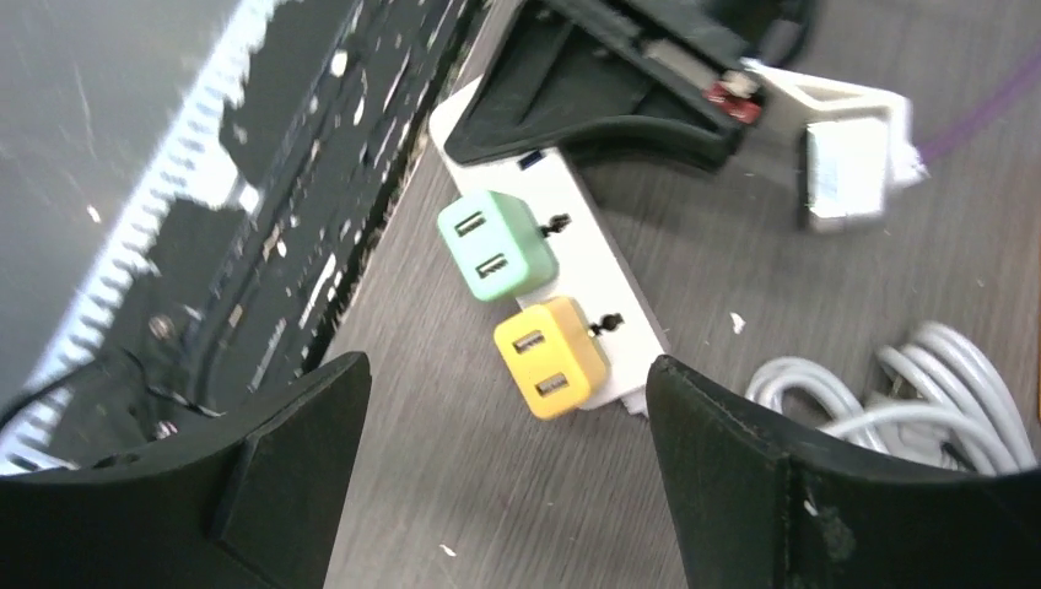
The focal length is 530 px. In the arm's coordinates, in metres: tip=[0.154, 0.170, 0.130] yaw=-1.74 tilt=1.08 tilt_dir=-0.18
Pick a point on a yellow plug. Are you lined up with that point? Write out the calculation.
Yellow plug: pixel (544, 342)
Where the gripper would land if lowered straight down: (504, 386)
Gap right in the picture ≈ 0.014 m
Gap up in the picture ≈ 0.012 m
Picture right, in the arm's axes = (cos(yaw), sin(yaw)) = (cos(-1.74), sin(-1.74)) = (-0.168, -0.986)
Picture up, in the arm's axes = (-sin(yaw), cos(yaw)) = (0.986, -0.168)
Move = gap right · picture right + gap up · picture up = 0.014 · (-0.168, -0.986) + 0.012 · (0.986, -0.168) = (0.009, -0.016) m
Target = tip + move = (0.154, 0.170) + (0.009, -0.016) = (0.163, 0.154) m
Distance to move = √(0.009² + (-0.016)²) = 0.018 m
Lined up (within 0.02 m)? 0.018 < 0.02, so yes
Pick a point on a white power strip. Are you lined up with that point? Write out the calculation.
White power strip: pixel (594, 281)
Where the gripper would land if lowered straight down: (504, 386)
Gap right in the picture ≈ 0.040 m
Gap up in the picture ≈ 0.043 m
Picture right, in the arm's axes = (cos(yaw), sin(yaw)) = (cos(-1.74), sin(-1.74)) = (-0.168, -0.986)
Picture up, in the arm's axes = (-sin(yaw), cos(yaw)) = (0.986, -0.168)
Move = gap right · picture right + gap up · picture up = 0.040 · (-0.168, -0.986) + 0.043 · (0.986, -0.168) = (0.036, -0.047) m
Target = tip + move = (0.154, 0.170) + (0.036, -0.047) = (0.190, 0.123) m
Distance to move = √(0.036² + (-0.047)²) = 0.059 m
Lined up (within 0.02 m)? 0.059 ≥ 0.02, so no
